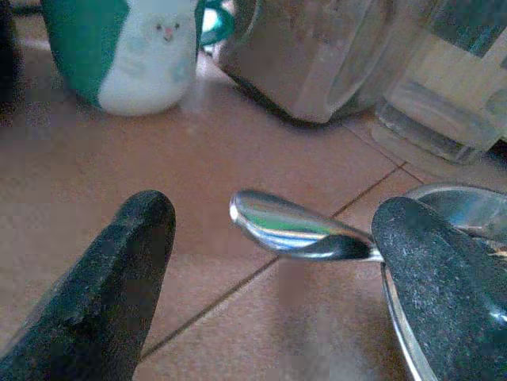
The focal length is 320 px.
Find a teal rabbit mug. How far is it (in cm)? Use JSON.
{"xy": [123, 53], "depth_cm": 15.2}
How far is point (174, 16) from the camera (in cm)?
15.0
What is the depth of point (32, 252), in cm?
11.9
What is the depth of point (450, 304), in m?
0.064
